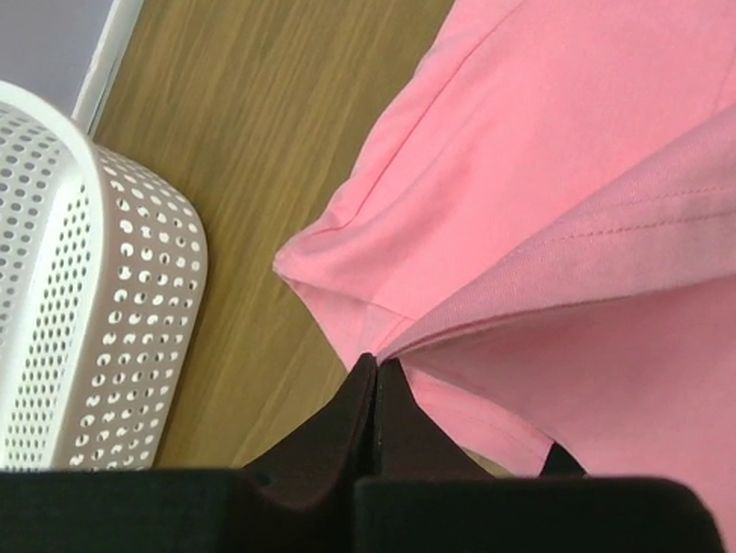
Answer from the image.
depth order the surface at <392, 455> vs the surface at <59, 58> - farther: The surface at <59, 58>
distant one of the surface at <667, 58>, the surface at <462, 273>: The surface at <462, 273>
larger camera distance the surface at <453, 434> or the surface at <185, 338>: The surface at <185, 338>
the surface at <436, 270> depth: 0.27 meters
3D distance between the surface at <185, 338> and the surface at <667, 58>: 0.29 meters
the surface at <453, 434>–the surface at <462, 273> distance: 0.07 meters
